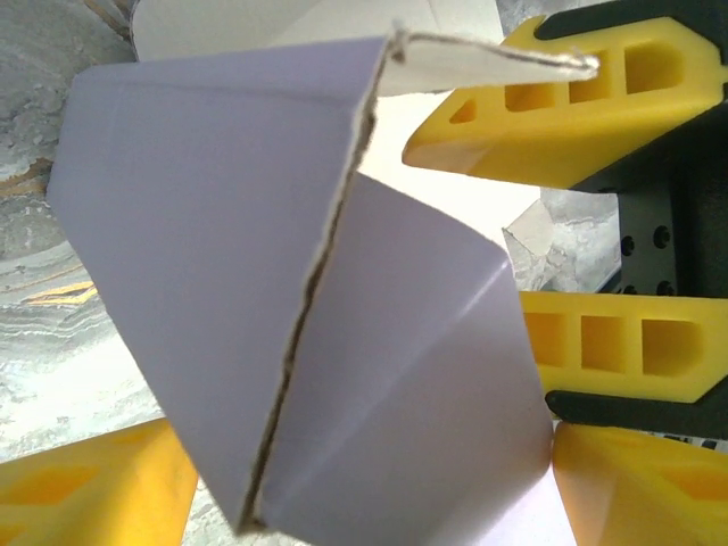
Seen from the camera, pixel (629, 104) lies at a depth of 90 millimetres.
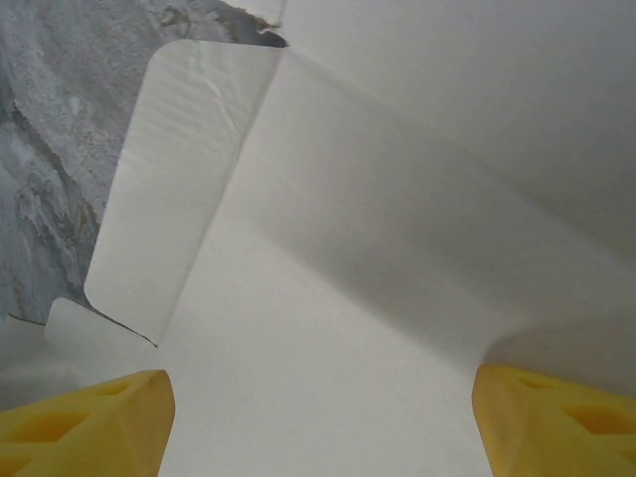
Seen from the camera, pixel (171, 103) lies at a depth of 164 millimetres.
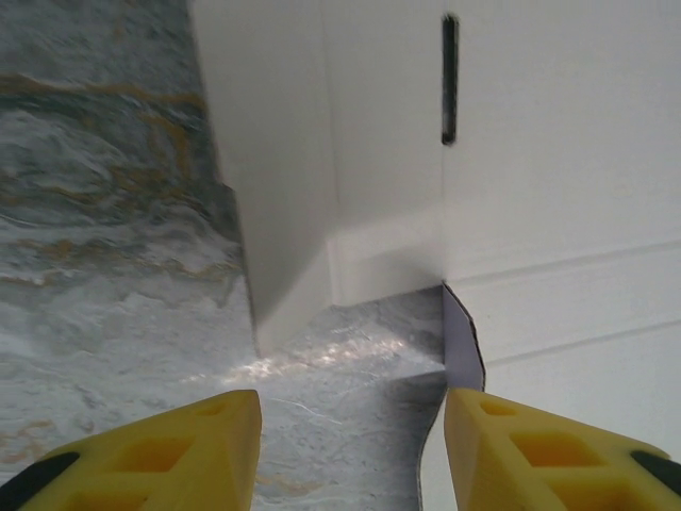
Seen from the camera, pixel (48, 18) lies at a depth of 113 millimetres.
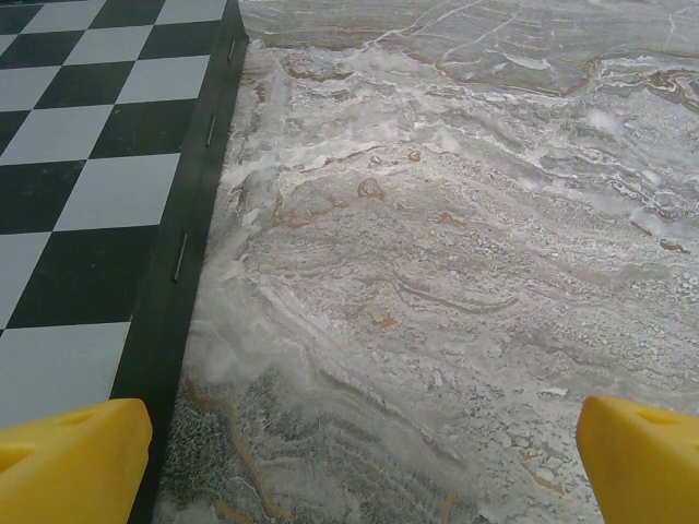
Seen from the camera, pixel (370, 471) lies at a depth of 141 millimetres.
